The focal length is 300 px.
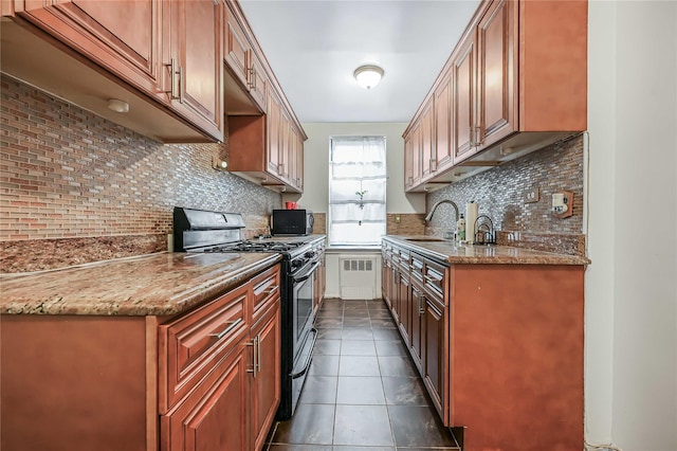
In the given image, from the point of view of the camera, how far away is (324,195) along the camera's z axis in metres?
4.50

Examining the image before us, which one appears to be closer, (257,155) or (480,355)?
(480,355)

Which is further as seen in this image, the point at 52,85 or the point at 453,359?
the point at 453,359

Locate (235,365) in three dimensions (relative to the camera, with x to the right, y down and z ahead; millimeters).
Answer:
(-356, 484, 1046)

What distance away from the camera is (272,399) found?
1.52 meters

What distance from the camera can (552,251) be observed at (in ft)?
5.46

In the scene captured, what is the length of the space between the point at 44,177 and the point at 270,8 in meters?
1.82

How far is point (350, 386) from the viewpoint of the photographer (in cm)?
203

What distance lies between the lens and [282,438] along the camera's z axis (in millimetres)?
1561

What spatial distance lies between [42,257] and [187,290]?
69cm

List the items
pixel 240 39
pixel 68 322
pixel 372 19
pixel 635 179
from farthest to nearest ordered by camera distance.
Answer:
pixel 372 19, pixel 240 39, pixel 635 179, pixel 68 322

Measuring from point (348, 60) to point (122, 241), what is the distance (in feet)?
7.79

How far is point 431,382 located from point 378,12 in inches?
97.2

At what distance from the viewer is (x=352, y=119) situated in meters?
4.29

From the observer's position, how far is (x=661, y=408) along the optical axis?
1242 mm

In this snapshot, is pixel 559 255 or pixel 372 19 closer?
pixel 559 255

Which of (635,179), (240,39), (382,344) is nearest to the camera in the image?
(635,179)

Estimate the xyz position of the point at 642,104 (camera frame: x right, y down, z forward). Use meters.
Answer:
(1.32, -0.52, 1.31)

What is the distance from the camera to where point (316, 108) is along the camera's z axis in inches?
155

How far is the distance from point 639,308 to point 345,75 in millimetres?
2838

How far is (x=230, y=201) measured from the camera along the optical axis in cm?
263

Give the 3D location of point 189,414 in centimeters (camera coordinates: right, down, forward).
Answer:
(-37, 47, 76)

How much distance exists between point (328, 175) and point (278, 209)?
91 centimetres
